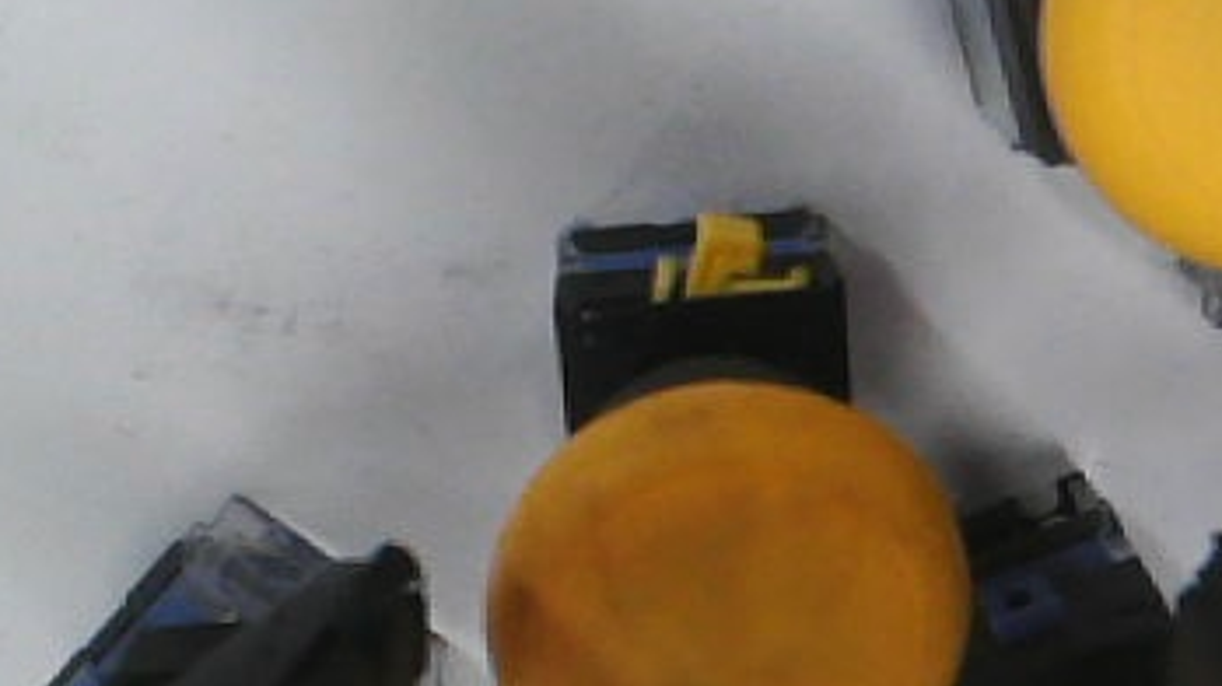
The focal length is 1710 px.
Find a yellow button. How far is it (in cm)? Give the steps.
Position in the image: (726, 579)
Endpoints: (491, 607), (968, 607)
Apparent span = 968 - 491 = 477 px
Physical span ~ 3.7 cm
Depth = focal length * physical span / apparent span = 1710 * 3.7 / 477 = 13.3 cm
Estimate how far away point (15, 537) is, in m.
0.20
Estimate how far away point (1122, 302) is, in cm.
20.9
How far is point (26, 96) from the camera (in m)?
0.19
